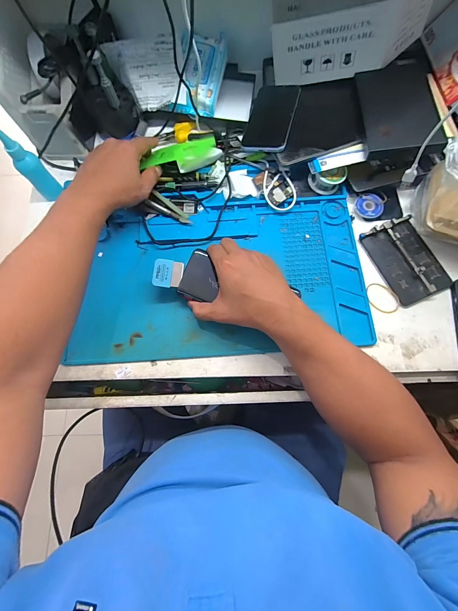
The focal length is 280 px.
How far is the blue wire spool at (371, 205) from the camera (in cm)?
45.3
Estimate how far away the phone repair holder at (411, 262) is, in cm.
42.5
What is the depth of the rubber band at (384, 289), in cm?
41.7
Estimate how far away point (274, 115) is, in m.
0.461
